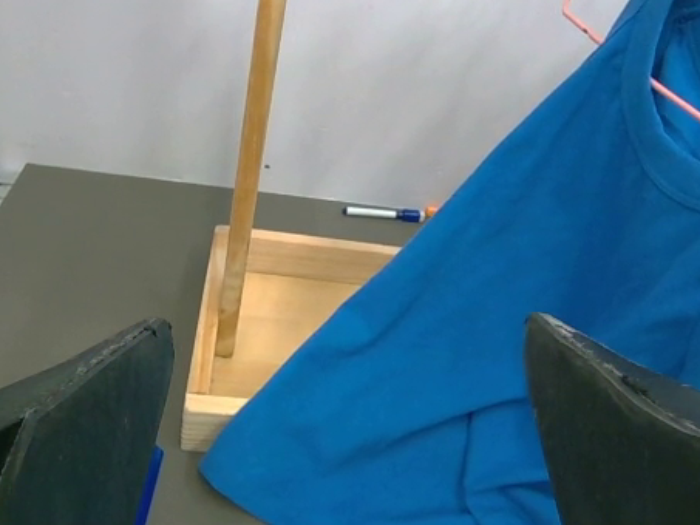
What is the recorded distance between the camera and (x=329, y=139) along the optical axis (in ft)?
2.477

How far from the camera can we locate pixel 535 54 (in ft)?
2.338

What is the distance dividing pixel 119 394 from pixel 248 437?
33.8cm

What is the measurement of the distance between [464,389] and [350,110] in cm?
42.6

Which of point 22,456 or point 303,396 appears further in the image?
point 303,396

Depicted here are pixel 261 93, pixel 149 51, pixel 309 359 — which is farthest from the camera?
pixel 149 51

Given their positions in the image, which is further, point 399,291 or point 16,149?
point 16,149

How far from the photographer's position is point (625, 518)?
96 mm

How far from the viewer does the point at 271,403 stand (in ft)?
1.424

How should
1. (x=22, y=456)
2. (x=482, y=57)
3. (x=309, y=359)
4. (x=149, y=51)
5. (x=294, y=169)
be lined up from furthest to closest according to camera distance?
(x=294, y=169) > (x=482, y=57) > (x=149, y=51) > (x=309, y=359) > (x=22, y=456)

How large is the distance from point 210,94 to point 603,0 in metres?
0.463

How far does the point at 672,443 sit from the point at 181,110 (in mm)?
705

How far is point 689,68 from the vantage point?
0.359 meters

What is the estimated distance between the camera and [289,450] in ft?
1.422

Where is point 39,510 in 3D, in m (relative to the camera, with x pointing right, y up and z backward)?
(-0.045, -0.036, -0.087)

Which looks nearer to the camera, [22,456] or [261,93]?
[22,456]

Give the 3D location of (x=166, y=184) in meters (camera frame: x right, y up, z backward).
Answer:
(-0.231, 0.098, -0.754)

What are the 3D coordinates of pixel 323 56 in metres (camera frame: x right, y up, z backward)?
(-0.030, 0.237, -0.688)

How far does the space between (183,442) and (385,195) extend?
0.453 metres

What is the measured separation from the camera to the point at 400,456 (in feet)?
1.413

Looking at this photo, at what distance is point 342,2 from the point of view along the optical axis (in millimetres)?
653

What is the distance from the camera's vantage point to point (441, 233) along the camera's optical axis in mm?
378

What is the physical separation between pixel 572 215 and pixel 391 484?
0.734 ft
